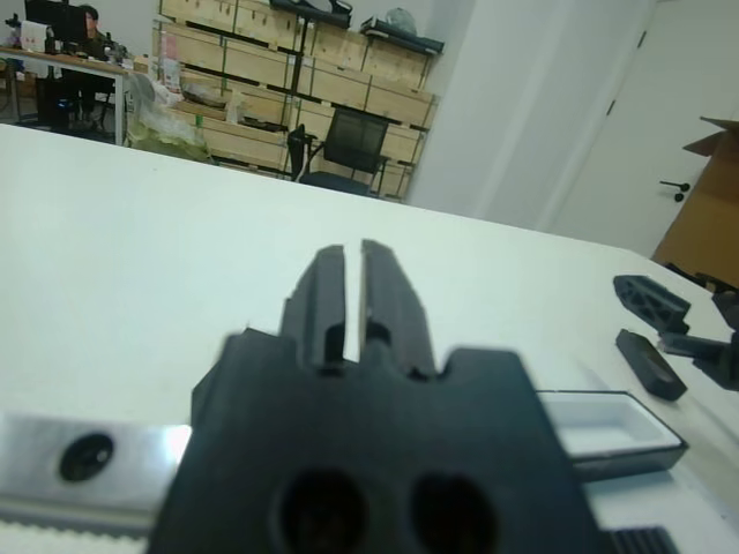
the person seen at [91, 19] depth value: 223 centimetres
the spot at pixel [157, 128] depth value: 214 centimetres
the spot at pixel [519, 326] depth value: 31 centimetres
the spot at pixel [432, 65] depth value: 267 centimetres
the spot at pixel [30, 118] depth value: 237 centimetres
the spot at pixel [480, 185] depth value: 280 centimetres
the spot at pixel [148, 142] depth from viewpoint: 209 centimetres
